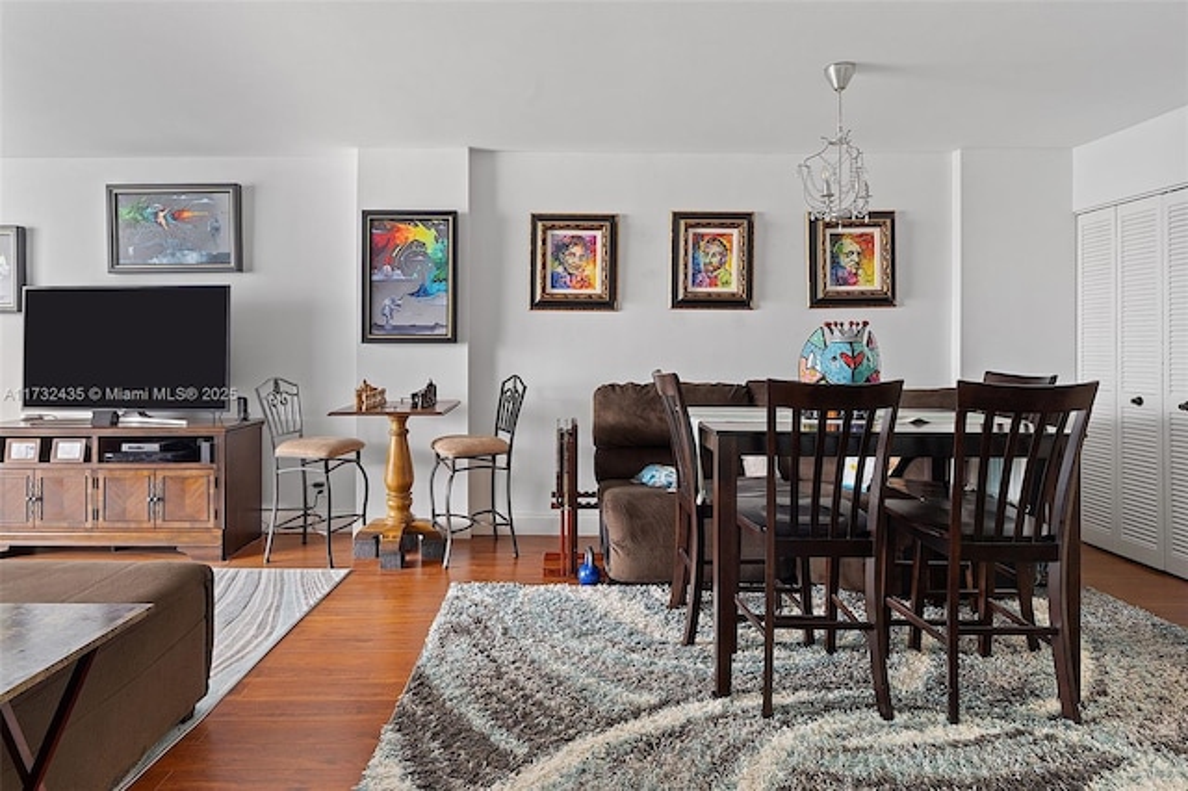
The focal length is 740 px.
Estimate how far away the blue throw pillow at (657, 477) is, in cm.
388.3
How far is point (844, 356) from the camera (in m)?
2.686
